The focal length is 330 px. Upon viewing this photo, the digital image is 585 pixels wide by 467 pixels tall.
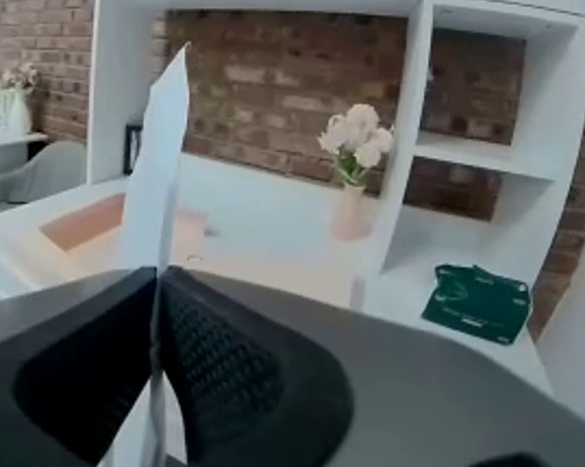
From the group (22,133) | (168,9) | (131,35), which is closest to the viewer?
(131,35)

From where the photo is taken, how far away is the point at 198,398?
4.02 inches

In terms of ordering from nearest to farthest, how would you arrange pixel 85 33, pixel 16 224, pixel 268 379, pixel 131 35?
1. pixel 268 379
2. pixel 16 224
3. pixel 131 35
4. pixel 85 33

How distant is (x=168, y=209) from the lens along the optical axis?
4.61 inches

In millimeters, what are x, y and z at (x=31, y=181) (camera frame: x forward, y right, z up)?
(975, -948, 133)

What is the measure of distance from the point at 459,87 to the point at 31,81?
58.08 inches

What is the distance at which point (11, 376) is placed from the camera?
4.8 centimetres

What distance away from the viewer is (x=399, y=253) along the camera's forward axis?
0.79 meters

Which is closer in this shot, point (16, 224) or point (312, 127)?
point (16, 224)

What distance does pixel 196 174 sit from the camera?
36.76 inches

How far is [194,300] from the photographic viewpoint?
0.314 ft

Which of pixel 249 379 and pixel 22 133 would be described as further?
pixel 22 133

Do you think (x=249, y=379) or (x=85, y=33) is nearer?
(x=249, y=379)

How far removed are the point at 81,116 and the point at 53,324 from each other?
1311 mm

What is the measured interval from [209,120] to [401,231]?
0.60 m

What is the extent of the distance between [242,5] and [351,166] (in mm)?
460

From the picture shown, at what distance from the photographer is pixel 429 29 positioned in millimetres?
488

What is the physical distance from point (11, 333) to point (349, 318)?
3.21 inches

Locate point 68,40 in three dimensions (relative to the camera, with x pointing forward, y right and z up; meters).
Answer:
(0.919, -0.842, 0.721)

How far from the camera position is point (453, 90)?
31.23 inches

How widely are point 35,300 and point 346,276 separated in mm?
630

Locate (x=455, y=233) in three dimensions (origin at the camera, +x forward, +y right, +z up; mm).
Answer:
(856, 394, -16)

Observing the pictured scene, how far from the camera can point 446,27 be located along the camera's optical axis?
2.113 feet
